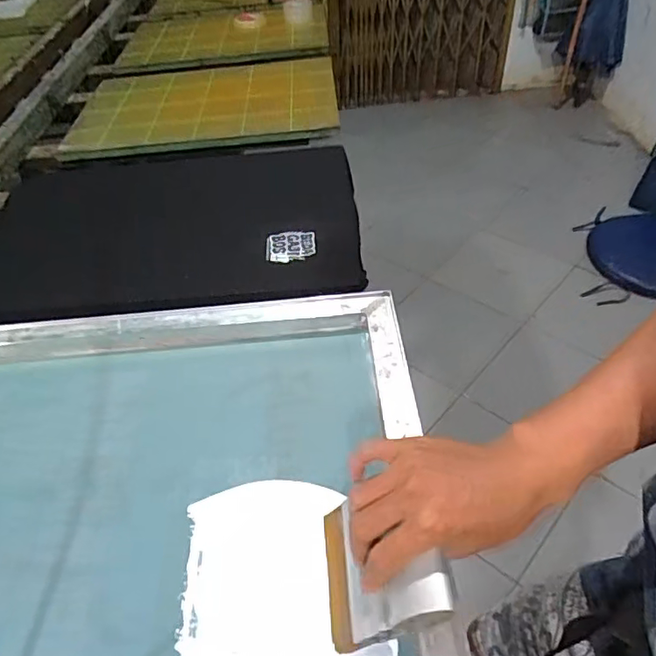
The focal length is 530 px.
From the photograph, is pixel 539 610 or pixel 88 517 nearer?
pixel 88 517

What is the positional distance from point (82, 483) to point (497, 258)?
1959 millimetres

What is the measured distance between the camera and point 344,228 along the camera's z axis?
109.1 cm

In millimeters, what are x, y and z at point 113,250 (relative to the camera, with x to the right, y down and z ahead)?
(-441, -161, 1065)

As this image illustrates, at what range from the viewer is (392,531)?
37.2 centimetres

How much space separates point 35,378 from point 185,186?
548mm

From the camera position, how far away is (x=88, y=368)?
63.8 cm

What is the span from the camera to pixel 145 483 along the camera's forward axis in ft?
1.735

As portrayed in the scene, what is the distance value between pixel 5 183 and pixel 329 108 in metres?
0.705

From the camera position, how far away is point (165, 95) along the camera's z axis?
48.24 inches

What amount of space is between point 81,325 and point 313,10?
140.8cm

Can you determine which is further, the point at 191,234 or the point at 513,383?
the point at 513,383

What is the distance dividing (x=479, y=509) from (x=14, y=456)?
48.1 cm

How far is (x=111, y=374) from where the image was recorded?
630 millimetres

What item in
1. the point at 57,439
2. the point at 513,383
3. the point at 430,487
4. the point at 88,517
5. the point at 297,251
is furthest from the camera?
the point at 513,383

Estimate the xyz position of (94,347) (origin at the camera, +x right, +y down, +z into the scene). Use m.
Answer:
(-0.294, 0.024, 0.653)

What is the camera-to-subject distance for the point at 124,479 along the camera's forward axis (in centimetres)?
53.3

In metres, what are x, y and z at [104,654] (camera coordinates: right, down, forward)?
(-0.179, 0.261, 0.423)

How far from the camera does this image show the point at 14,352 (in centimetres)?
64.8

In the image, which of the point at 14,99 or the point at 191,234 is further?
the point at 14,99

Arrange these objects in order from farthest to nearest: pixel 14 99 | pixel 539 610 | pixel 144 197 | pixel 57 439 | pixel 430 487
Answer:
pixel 14 99, pixel 144 197, pixel 539 610, pixel 57 439, pixel 430 487

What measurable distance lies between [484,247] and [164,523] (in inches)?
79.19

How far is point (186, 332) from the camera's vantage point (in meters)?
0.646
